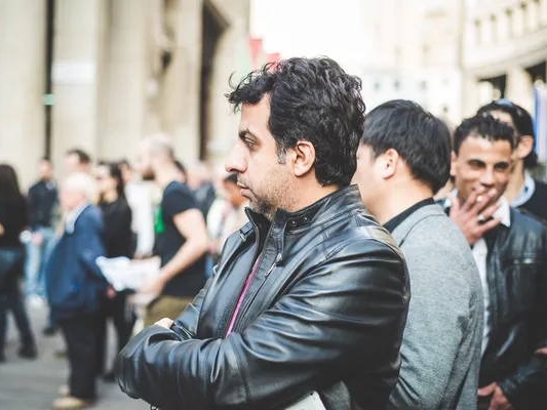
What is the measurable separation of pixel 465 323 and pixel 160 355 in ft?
3.53

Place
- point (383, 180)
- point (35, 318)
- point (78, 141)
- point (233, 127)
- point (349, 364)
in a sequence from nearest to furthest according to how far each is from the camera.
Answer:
point (349, 364) < point (383, 180) < point (35, 318) < point (78, 141) < point (233, 127)

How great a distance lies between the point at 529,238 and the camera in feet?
10.3

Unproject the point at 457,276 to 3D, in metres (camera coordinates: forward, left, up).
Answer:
(2.38, -0.59, -0.23)

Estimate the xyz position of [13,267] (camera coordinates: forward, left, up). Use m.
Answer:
(8.41, 2.97, -0.71)

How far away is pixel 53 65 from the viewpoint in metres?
15.9

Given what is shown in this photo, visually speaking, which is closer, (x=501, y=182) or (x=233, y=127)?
(x=501, y=182)

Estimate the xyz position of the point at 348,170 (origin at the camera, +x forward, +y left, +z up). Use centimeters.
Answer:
(189, -19, 9)

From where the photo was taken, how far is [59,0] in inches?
616

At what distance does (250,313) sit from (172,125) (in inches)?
856

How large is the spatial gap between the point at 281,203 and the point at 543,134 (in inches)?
405

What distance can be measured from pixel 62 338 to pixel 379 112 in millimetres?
7652

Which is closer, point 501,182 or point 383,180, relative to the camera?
point 383,180

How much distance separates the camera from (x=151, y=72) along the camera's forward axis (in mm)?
18516

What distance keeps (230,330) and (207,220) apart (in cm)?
941

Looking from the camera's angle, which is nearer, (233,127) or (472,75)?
(233,127)

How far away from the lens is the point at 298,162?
6.07 feet

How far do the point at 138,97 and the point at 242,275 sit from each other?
1575 centimetres

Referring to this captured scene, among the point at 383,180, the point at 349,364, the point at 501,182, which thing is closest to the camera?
the point at 349,364

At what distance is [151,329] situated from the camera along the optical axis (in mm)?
1908

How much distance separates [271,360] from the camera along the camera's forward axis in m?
1.63

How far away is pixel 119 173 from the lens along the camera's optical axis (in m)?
7.91

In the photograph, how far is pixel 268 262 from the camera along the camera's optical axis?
1.83m
